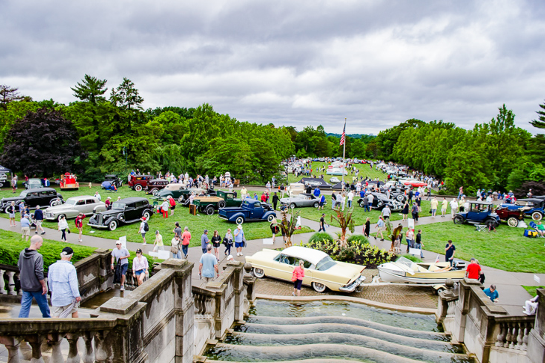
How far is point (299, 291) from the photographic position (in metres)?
12.3

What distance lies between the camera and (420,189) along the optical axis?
36.1 meters

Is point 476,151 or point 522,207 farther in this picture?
point 476,151

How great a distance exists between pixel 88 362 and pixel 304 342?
484 centimetres

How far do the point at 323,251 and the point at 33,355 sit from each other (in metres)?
14.1

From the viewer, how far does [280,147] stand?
75.5 meters

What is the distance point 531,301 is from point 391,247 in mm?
7705

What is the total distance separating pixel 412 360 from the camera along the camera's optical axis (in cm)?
724

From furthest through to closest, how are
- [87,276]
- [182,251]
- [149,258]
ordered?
[182,251] > [149,258] > [87,276]

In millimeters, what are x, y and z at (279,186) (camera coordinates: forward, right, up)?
(41188, 764, -592)

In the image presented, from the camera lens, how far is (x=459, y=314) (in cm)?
894

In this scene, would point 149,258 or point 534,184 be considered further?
point 534,184

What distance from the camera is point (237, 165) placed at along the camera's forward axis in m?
43.8

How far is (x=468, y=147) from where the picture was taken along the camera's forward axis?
49719 millimetres

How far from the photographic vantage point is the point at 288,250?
44.2ft

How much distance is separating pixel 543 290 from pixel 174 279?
6.63m

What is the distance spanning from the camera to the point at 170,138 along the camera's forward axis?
69.5 meters

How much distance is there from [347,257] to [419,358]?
356 inches

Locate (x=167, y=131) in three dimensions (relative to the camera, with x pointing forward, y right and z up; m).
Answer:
(79.88, -23.67, 11.28)

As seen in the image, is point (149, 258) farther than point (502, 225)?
No

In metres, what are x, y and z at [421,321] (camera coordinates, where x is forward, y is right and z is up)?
(10.45, 4.37, -4.12)

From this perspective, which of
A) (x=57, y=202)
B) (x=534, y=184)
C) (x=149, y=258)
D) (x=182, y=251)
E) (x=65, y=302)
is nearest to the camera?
(x=65, y=302)

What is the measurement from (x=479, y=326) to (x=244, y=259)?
1002cm
